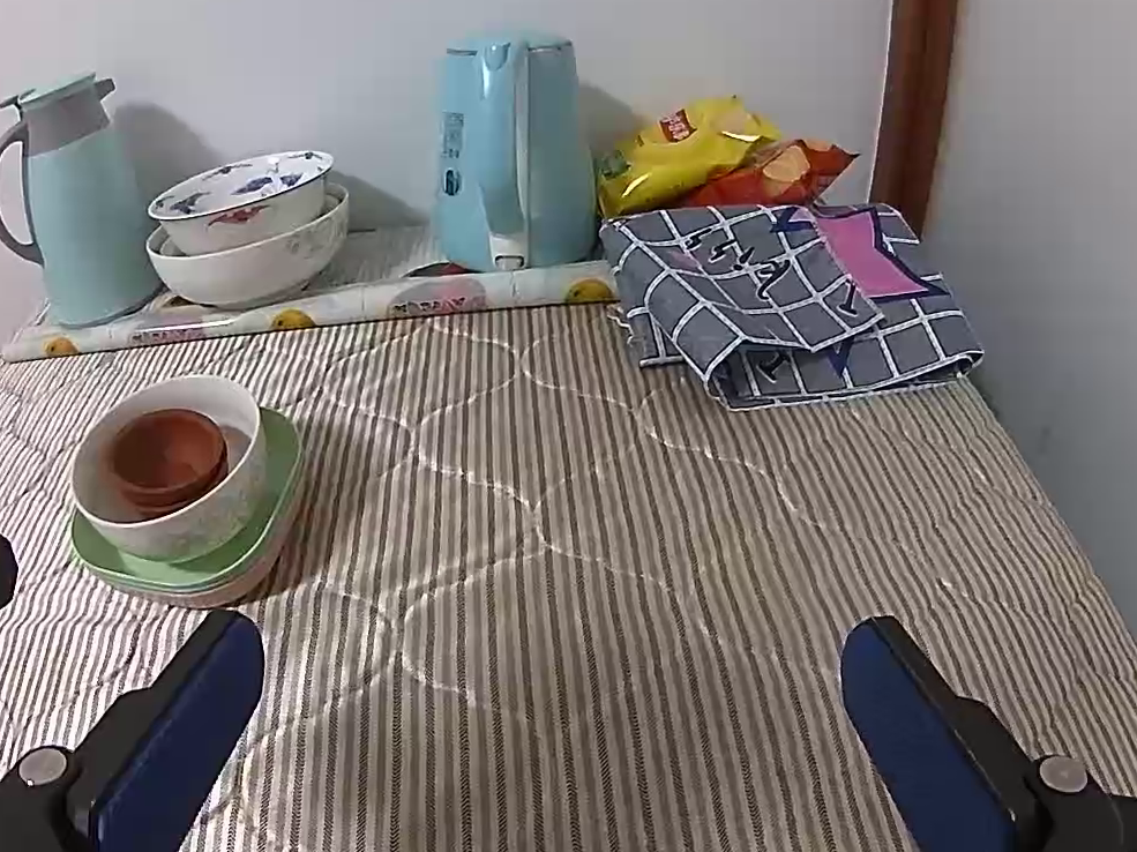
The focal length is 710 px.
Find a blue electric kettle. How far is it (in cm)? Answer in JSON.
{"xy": [516, 187], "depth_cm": 50.8}
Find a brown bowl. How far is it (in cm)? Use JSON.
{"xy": [164, 458], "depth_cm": 37.2}
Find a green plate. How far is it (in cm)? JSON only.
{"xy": [106, 558], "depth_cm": 34.4}
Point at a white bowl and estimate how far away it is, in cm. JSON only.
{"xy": [208, 521], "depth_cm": 33.3}
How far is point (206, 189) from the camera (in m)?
0.62
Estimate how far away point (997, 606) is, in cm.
34.3
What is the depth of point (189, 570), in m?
0.34
